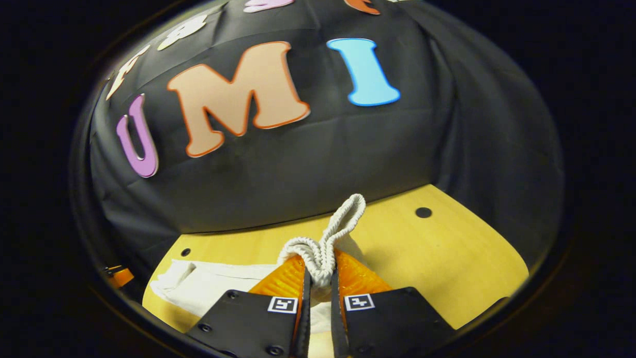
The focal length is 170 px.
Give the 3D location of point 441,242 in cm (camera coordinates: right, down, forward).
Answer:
(28.8, 16.6, 27.9)

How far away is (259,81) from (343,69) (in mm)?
221

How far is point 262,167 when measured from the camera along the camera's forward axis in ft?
1.478

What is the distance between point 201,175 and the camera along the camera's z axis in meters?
0.431

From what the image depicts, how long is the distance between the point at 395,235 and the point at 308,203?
0.282m

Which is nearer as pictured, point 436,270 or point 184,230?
point 436,270

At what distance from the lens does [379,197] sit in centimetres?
53.7

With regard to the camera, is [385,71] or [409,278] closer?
[409,278]

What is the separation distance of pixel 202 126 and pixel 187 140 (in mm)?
74

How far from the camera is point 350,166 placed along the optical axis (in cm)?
48.0

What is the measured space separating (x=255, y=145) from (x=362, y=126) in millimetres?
300

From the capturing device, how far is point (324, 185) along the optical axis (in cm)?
50.0

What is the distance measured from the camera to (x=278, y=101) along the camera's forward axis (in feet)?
1.207

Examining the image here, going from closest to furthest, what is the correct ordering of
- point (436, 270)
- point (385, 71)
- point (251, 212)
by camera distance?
point (436, 270)
point (385, 71)
point (251, 212)

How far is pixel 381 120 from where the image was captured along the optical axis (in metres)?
0.424

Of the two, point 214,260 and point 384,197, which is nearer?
point 214,260

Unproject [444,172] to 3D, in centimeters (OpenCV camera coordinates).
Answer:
(48.9, -3.3, 50.6)

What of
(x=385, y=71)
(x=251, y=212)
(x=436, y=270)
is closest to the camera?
(x=436, y=270)

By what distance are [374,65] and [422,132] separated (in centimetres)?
28.1

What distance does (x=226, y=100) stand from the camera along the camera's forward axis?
1.099ft

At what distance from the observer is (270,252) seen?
1.272 feet

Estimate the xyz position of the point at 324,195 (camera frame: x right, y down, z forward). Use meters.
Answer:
(0.022, 0.057, 0.511)

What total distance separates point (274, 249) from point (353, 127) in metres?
0.436
